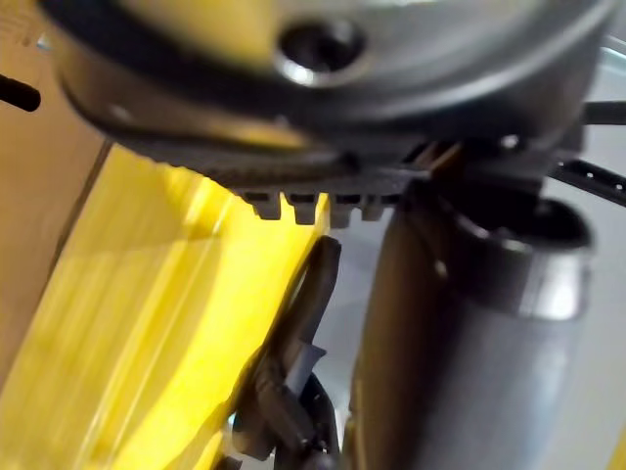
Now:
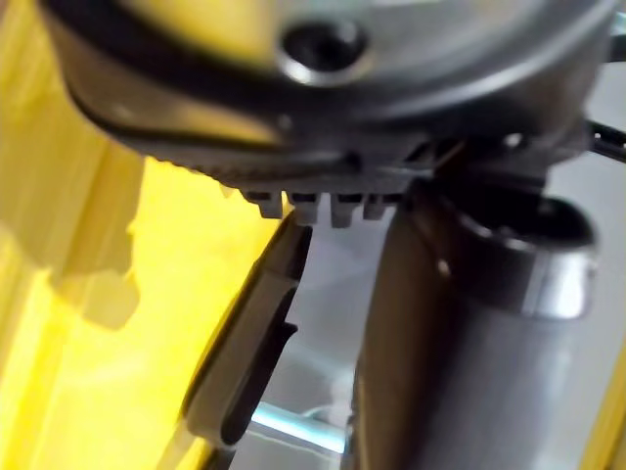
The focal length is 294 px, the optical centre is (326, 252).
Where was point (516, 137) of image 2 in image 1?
on the gripper
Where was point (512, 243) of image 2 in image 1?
on the gripper
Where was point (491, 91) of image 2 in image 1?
on the gripper
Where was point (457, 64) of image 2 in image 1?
moved
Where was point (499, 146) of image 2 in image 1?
on the gripper
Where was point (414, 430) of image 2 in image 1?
on the gripper
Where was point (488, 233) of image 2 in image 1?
on the gripper
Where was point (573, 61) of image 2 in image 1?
on the gripper
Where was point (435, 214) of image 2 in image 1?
on the gripper
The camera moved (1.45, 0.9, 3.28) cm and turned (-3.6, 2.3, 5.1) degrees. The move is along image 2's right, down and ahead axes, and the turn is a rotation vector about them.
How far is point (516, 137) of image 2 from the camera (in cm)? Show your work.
Match in image 1: it moves with the camera, so can't triangulate
Estimated depth ≈ 5.2 cm
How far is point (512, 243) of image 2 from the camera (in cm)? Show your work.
Match in image 1: it moves with the camera, so can't triangulate
Estimated depth ≈ 4.5 cm
